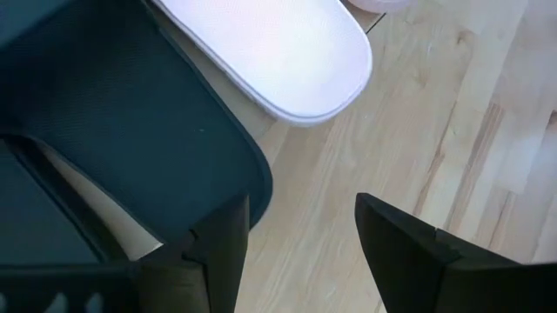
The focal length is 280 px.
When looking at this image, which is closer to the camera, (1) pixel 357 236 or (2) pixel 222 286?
(2) pixel 222 286

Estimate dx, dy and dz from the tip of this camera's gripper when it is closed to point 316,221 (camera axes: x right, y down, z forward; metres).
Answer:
(0.033, 0.056, 0.228)

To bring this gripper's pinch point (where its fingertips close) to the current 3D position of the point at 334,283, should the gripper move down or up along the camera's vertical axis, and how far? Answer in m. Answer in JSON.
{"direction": "down", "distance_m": 0.131}

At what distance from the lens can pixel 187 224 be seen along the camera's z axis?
0.31 meters

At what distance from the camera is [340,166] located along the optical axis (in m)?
0.34

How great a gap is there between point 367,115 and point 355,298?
22.8 cm

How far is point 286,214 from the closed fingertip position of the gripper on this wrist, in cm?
22.8

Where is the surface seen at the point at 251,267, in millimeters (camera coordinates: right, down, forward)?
(-33, 125, 323)

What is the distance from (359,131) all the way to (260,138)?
0.403 feet

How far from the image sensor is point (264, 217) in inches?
12.89

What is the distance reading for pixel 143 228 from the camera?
12.12 inches

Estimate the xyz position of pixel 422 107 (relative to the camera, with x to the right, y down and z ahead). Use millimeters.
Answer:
(185, -68, 366)

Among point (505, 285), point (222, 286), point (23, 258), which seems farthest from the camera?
point (23, 258)

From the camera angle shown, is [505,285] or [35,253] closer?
[505,285]

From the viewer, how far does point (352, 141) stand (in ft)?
1.14

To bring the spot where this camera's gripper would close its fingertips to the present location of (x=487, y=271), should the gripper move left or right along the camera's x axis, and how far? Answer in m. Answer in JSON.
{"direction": "right", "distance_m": 0.026}

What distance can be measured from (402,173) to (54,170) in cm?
40.6

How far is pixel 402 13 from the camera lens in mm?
364

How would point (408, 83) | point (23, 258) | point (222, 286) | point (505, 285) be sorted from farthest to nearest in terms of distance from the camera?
point (408, 83), point (23, 258), point (222, 286), point (505, 285)

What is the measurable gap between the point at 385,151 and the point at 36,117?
39.8 centimetres

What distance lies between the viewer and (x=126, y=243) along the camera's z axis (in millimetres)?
309

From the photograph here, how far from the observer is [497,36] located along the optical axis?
38.6 centimetres

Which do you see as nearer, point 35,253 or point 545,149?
point 35,253

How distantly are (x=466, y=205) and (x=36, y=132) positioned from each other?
52.1 centimetres

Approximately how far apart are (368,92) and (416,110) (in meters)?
0.07

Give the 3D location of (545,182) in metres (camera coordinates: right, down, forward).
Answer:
(0.371, 0.032, 0.391)

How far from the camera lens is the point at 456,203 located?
37.1 cm
